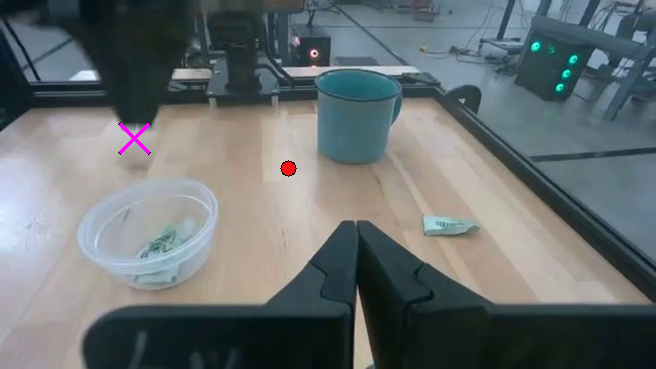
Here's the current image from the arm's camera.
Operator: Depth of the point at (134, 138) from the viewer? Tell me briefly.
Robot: Close to 18.9 in.
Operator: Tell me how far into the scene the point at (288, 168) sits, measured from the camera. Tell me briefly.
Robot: About 17.2 in from the camera.
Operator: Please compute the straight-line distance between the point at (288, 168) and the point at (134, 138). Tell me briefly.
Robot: Best guess: 9.3 in.
